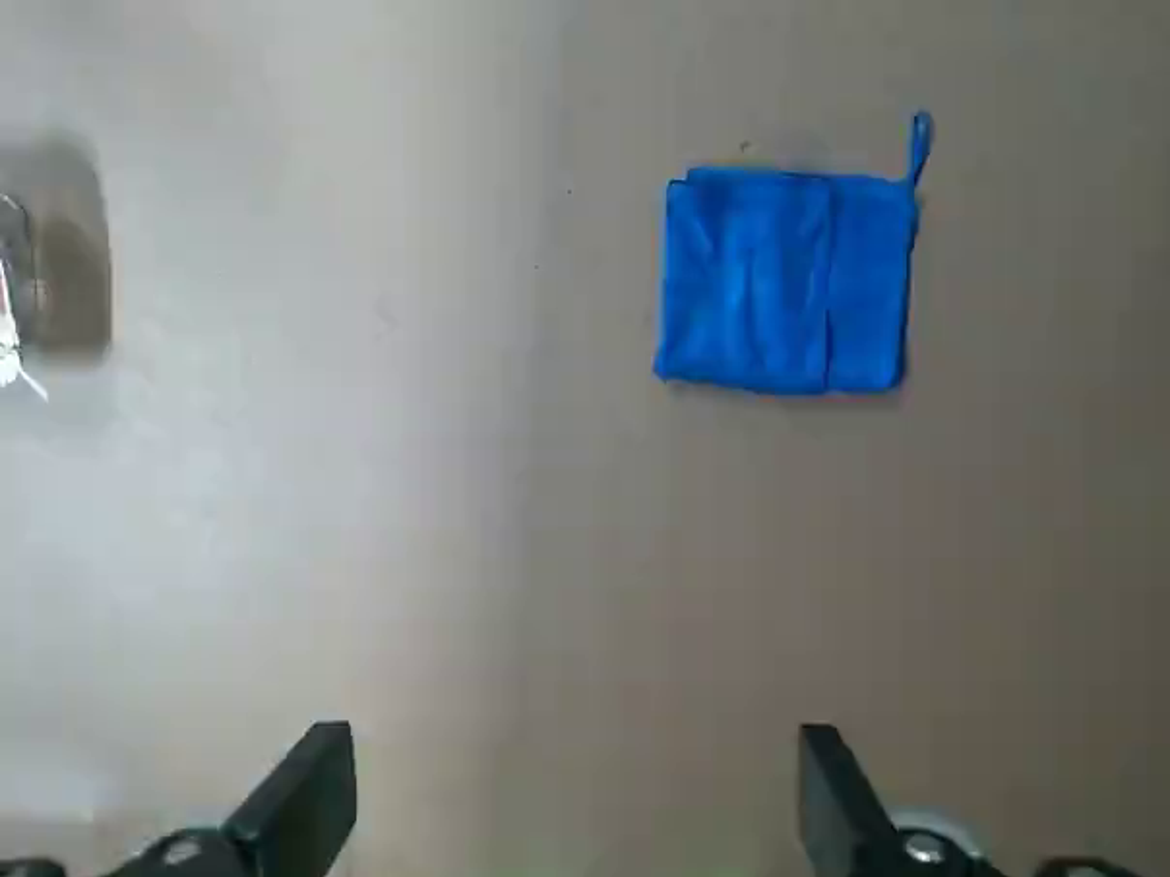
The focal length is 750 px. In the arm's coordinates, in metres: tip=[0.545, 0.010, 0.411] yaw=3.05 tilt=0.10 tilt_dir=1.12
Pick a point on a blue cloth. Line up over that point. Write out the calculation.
Blue cloth: pixel (785, 266)
Where the gripper would land: (631, 428)
Offset right in the image ≈ 0.107 m
Offset up in the image ≈ 0.113 m
Image right, in the arm's axes = (cos(yaw), sin(yaw)) = (cos(3.05), sin(3.05)) = (-0.996, 0.091)
Image up, in the arm's axes = (-sin(yaw), cos(yaw)) = (-0.091, -0.996)
Move = offset right * image right + offset up * image up = 0.107 * (-0.996, 0.091) + 0.113 * (-0.091, -0.996) = (-0.117, -0.103) m
Target = tip + move = (0.545, 0.010) + (-0.117, -0.103) = (0.428, -0.093) m
Distance to move = sqrt((-0.117)^2 + (-0.103)^2) = 0.156 m
Lined up to begin with (within 0.02 m)? 0.156 >= 0.02, so no
